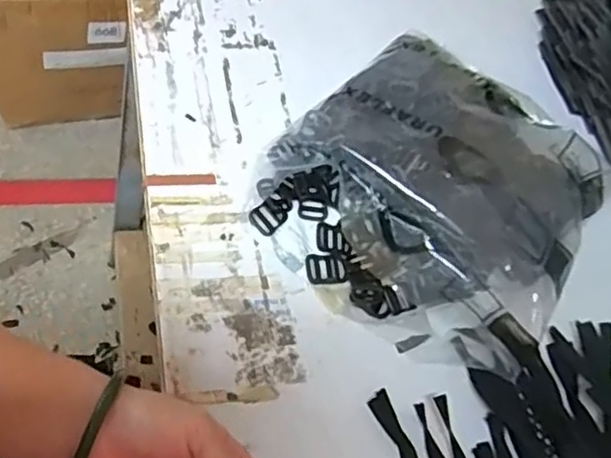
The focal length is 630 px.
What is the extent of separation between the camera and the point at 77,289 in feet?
3.864

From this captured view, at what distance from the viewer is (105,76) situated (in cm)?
119.7

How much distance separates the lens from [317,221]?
1.863ft

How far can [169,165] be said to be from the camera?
0.551 meters

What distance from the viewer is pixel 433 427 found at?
52.0 cm

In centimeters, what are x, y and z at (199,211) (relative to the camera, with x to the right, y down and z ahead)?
(-9.3, -1.5, 54.0)

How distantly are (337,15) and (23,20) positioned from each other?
0.635 meters

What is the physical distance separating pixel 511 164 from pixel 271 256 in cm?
24.0

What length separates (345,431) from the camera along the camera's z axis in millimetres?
502

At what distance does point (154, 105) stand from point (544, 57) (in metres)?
0.437

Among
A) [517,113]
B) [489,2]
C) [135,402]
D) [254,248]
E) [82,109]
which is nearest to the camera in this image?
[135,402]

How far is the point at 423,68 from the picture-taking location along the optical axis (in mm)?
613

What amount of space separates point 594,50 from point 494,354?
0.328m

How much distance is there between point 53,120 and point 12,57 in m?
0.212

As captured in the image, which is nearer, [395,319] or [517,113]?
[395,319]

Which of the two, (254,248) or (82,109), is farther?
(82,109)

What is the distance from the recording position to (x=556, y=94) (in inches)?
28.44

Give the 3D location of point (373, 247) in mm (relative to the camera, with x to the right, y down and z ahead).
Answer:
(56, 16, 570)

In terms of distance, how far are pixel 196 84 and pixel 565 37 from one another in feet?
1.289

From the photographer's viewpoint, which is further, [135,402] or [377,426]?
[377,426]

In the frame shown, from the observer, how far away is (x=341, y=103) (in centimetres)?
58.5

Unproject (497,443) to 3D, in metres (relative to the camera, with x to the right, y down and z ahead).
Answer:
(0.147, 0.168, 0.532)

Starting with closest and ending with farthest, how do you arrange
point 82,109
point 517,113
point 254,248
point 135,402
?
point 135,402 < point 254,248 < point 517,113 < point 82,109
